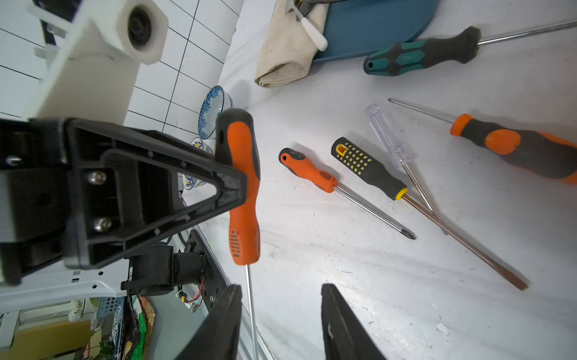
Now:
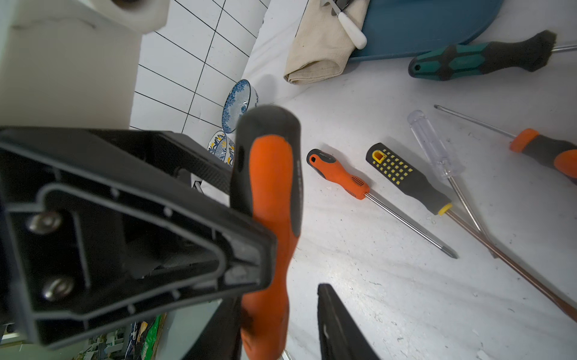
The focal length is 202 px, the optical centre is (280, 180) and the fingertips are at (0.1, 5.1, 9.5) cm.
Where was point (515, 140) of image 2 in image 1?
[454, 125]
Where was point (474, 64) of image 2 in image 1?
[417, 59]
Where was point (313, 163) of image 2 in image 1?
[285, 162]
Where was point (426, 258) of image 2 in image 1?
[389, 242]
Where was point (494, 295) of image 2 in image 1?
[448, 270]
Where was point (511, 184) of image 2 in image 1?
[455, 166]
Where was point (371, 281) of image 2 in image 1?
[343, 270]
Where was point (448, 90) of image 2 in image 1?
[398, 84]
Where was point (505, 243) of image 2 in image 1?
[453, 220]
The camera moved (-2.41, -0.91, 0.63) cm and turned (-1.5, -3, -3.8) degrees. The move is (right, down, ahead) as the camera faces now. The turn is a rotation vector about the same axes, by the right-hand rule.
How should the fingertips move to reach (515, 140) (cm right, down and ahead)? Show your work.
Match in image 1: (454, 125)
Lens distortion: small
Corrected for the turn = (454, 125) rotated by (1.5, 3, 3.8) degrees = (478, 129)
Parallax in x = 478 - 515 = -37 px
Pixels from centre = 478 - 280 = 198 px
Depth = (focal length * move right - pixels from centre * move ahead) / parallax = (202 * (-2.41) - 198 * 0.63) / (-37) = (-486.82 - 124.74) / (-37) = -611.56 / (-37) = 16.5 cm
Right of the camera ~ 19.3 cm
Down from the camera ~ -3.0 cm
Offset = (right, down, depth) - fingertips = (19.3, -3.0, 16.5) - (0.1, 5.1, 9.5) = (19.2, -8.1, 7.0) cm
Between the fingers? no
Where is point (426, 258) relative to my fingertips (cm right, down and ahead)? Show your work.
Match in image 1: (389, 242)
Lens distortion: small
Corrected for the turn = (389, 242) rotated by (1.5, 3, 3.8) degrees = (398, 246)
Parallax in x = 398 - 426 = -28 px
Pixels from centre = 398 - 280 = 118 px
Depth = (focal length * move right - pixels from centre * move ahead) / parallax = (202 * (-2.41) - 118 * 0.63) / (-28) = (-486.82 - 74.34) / (-28) = -561.16 / (-28) = 20.0 cm
Right of the camera ~ 14.6 cm
Down from the camera ~ 7.3 cm
Offset = (right, down, depth) - fingertips = (14.6, 7.3, 20.0) - (0.1, 5.1, 9.5) = (14.5, 2.2, 10.5) cm
Between the fingers? no
